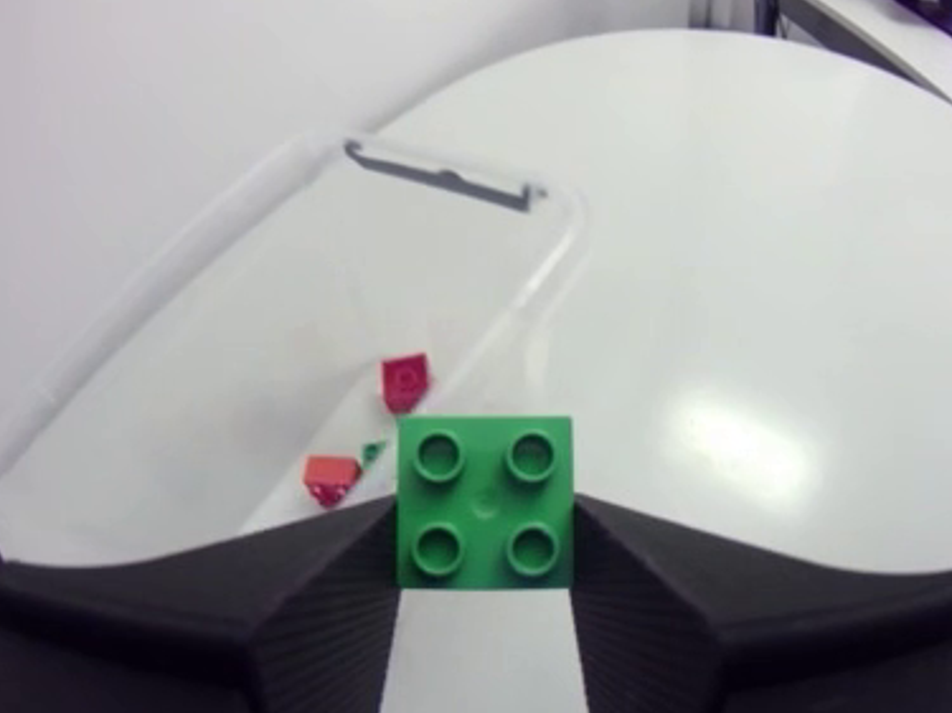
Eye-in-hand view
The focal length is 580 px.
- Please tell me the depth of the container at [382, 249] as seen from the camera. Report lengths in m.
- About 0.360 m.
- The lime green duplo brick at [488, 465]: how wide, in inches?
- About 1.2 in.
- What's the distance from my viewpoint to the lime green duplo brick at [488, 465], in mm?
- About 101 mm.
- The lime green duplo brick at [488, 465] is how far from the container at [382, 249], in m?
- About 0.281 m.
